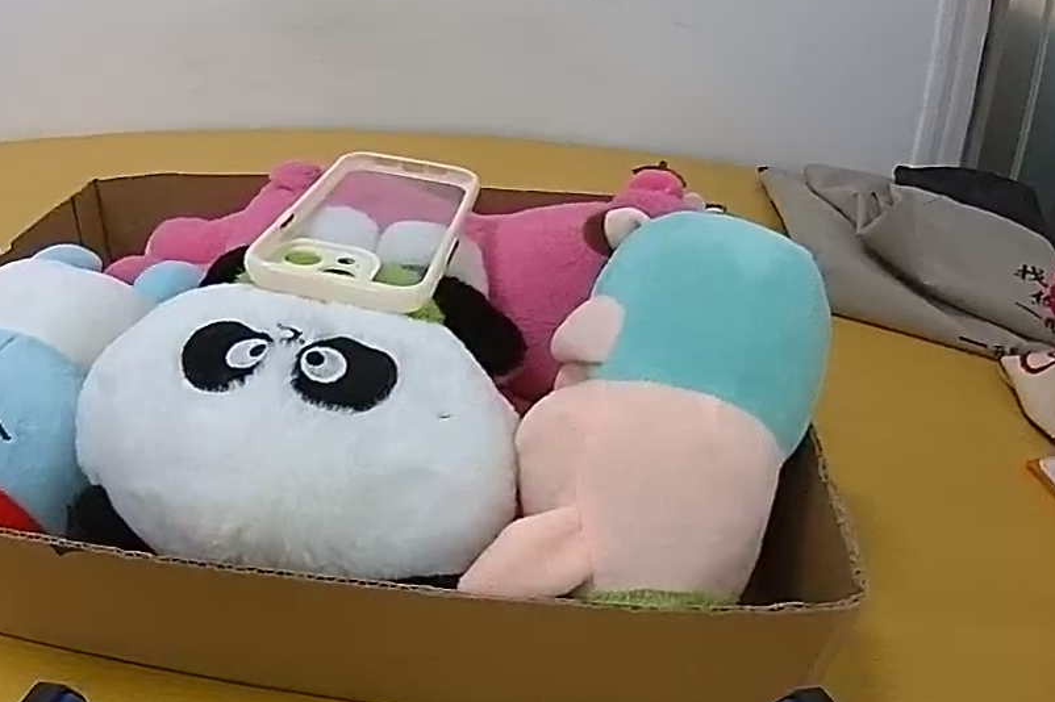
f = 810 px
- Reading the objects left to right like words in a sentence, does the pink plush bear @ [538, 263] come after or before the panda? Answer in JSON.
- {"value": "after"}
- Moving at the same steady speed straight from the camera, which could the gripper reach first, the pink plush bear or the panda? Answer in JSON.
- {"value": "the panda"}
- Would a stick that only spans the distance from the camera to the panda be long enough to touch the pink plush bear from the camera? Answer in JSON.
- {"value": "no"}
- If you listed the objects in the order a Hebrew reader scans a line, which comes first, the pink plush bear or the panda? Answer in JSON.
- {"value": "the pink plush bear"}
